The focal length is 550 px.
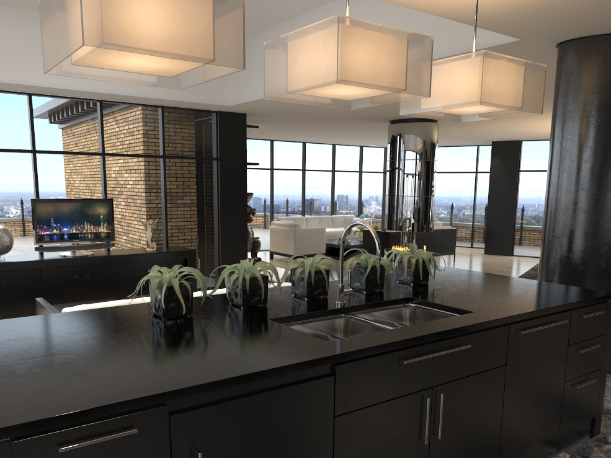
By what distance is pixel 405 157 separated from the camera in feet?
30.2

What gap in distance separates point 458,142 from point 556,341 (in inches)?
470

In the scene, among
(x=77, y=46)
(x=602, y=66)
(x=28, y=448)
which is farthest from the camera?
(x=602, y=66)

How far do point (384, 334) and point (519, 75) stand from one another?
1629mm

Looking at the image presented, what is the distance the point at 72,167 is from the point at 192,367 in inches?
252

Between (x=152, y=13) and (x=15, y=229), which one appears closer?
(x=152, y=13)

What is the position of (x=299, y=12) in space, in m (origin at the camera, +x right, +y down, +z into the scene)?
(-0.07, -2.43, 6.44)

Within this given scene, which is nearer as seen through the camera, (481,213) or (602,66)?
(602,66)

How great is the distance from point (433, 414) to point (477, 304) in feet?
2.35

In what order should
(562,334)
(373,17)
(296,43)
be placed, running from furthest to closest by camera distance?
(373,17) > (562,334) > (296,43)

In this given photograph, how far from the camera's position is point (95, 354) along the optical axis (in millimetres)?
1844

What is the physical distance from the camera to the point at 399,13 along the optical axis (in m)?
5.26

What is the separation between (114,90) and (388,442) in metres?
6.19

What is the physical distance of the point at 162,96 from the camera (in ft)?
24.2

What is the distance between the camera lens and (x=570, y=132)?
4.24 metres

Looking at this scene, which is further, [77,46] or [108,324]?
[108,324]

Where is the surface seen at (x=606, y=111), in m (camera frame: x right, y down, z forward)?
(2.19, -0.85, 4.10)

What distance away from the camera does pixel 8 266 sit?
20.6 feet

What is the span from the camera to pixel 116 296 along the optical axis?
280 inches

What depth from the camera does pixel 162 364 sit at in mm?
1741

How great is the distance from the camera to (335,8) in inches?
236

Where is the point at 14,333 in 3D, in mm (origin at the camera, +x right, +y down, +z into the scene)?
(-1126, 405, 2089)

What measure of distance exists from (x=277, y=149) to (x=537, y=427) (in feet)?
38.7
